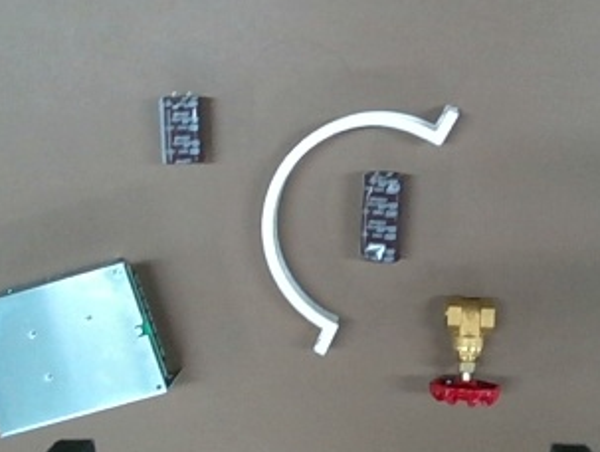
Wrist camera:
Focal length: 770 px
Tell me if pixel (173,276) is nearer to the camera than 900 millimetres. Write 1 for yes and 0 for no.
1

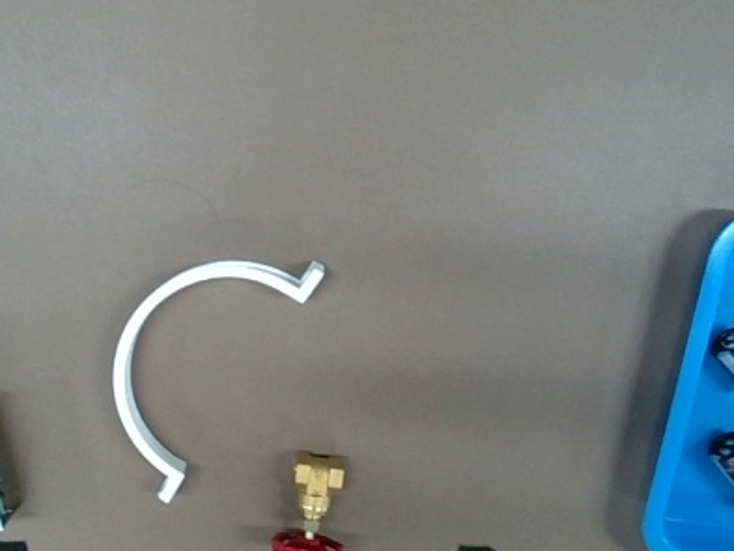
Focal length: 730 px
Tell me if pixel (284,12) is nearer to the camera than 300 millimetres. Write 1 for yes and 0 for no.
0

